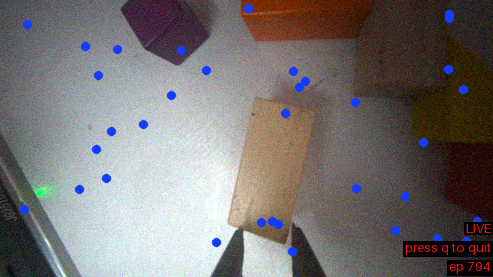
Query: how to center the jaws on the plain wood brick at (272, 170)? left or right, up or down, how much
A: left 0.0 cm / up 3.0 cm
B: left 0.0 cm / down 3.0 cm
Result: A
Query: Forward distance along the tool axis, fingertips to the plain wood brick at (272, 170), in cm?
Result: 1.1 cm.
